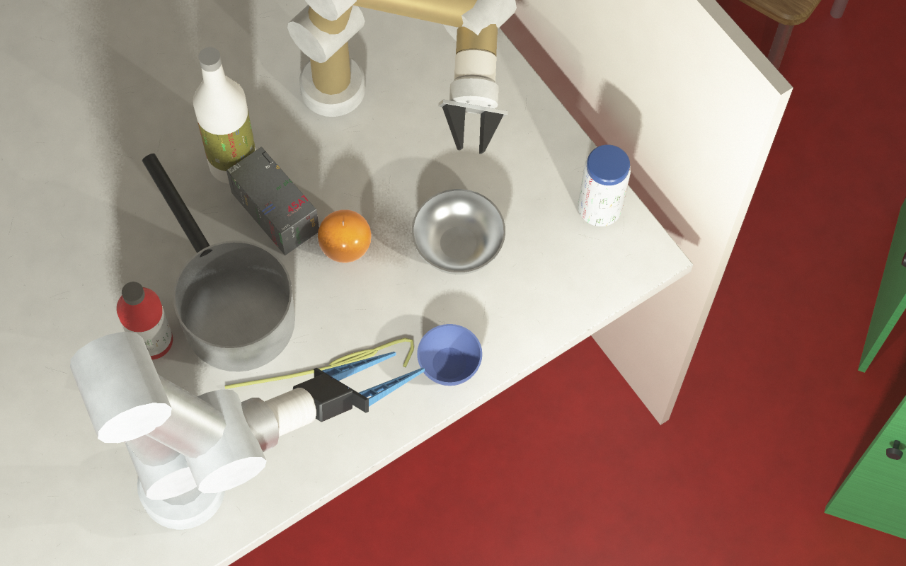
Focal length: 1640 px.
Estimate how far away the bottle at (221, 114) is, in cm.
239.4
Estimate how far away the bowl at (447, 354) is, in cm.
239.7
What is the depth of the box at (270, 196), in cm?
247.6
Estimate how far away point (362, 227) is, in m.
2.43
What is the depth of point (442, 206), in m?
2.50
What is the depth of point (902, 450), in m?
2.74
